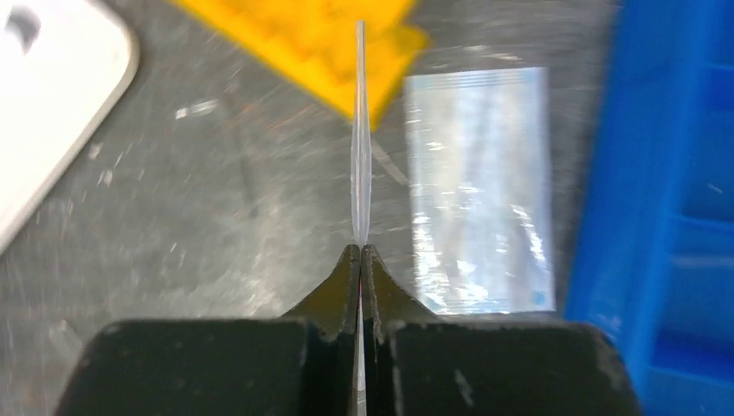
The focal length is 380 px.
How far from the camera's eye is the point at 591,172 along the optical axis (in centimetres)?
25.7

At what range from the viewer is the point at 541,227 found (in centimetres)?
26.4

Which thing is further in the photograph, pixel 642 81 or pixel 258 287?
pixel 258 287

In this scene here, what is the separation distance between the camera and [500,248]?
0.267 metres

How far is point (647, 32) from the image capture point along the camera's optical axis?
0.217 m

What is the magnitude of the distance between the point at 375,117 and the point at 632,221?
16.9 centimetres

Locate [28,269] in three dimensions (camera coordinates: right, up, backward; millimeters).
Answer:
(-282, -51, -312)

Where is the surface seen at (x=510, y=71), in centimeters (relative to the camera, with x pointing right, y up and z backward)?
(10.3, 9.8, -26.5)

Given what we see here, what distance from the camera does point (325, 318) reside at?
7.7cm

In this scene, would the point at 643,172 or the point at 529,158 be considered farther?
the point at 529,158

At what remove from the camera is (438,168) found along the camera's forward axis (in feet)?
0.891

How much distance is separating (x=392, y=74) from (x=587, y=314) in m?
0.202

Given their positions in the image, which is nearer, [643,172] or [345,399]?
[345,399]

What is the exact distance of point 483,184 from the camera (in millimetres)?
268

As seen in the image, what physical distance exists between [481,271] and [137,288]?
271mm

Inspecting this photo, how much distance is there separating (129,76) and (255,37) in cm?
10.7

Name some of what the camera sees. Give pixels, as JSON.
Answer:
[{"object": "thin clear tube", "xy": [360, 130]}]

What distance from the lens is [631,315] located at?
0.609ft
